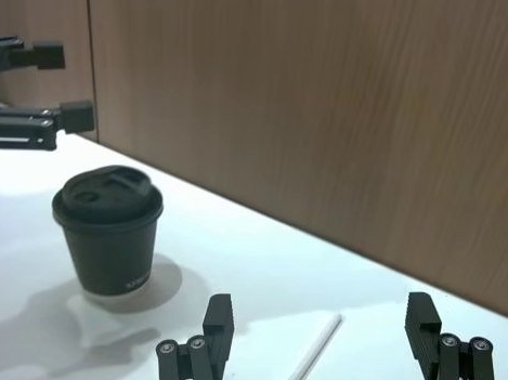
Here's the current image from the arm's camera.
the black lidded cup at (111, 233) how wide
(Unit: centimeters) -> Best guess: 8.3 cm.
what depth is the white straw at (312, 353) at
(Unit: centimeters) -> Close to 38.1 cm.
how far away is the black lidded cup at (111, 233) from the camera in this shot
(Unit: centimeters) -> Somewhere near 34.0 cm.
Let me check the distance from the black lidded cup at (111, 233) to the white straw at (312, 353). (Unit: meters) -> That's roughly 0.201 m.
